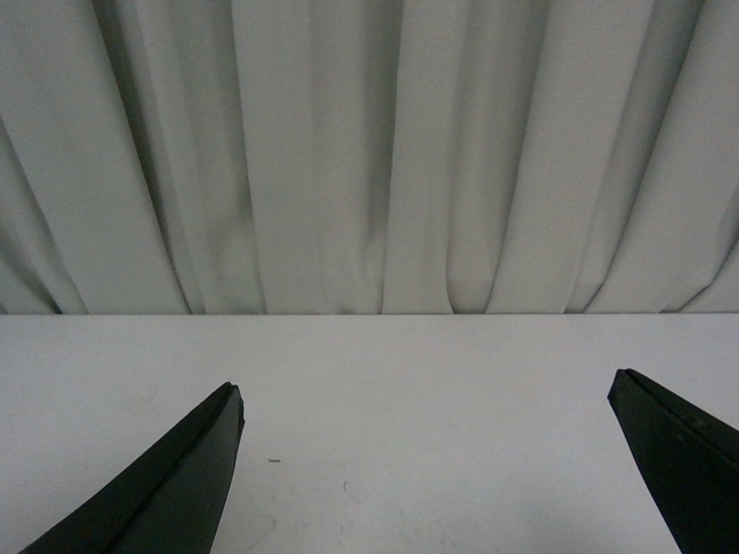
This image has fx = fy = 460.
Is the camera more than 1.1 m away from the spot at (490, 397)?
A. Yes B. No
B.
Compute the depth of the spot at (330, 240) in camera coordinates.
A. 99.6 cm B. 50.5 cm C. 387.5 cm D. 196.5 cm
B.
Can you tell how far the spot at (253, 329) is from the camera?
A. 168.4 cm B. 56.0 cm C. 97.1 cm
B.
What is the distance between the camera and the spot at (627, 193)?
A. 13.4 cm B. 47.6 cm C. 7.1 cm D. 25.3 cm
B.
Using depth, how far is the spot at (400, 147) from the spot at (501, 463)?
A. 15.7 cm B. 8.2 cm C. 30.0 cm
C.
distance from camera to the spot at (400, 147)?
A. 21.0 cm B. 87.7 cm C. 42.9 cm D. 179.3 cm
C.
